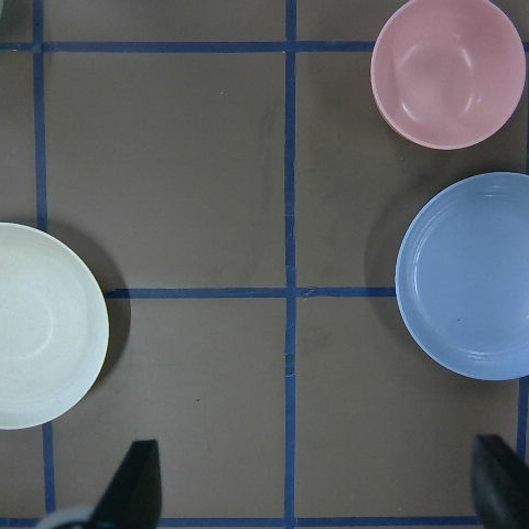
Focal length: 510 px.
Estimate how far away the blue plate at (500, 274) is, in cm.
50.0
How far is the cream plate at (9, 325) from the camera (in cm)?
49.5
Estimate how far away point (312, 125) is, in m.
0.503
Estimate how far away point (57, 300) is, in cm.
50.6
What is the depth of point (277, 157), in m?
0.505
